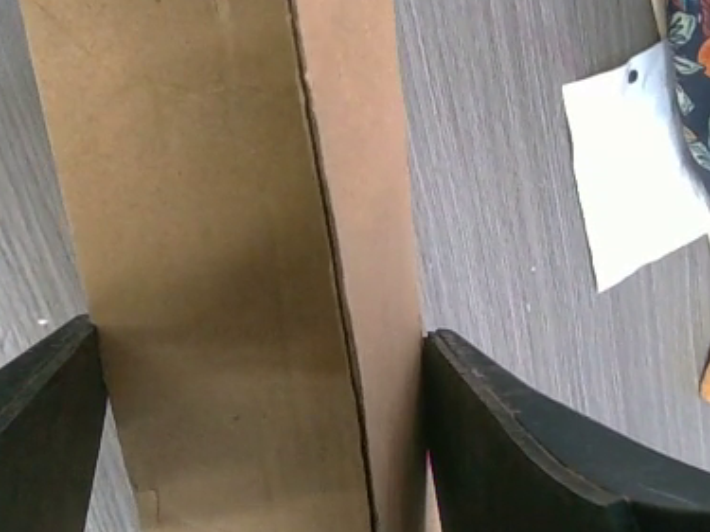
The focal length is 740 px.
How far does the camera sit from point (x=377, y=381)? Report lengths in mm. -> Its depth is about 125 mm.
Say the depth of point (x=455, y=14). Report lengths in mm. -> Its depth is about 359 mm.
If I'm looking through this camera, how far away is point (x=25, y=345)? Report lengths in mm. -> The camera is 285 mm from point (x=25, y=345).
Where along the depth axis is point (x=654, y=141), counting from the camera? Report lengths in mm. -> 438 mm or so.
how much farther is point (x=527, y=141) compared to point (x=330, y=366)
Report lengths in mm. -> It's 279 mm deeper.
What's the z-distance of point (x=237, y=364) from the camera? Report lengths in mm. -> Roughly 121 mm from the viewpoint.
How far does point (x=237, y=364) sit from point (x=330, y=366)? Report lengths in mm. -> Straight line: 15 mm.
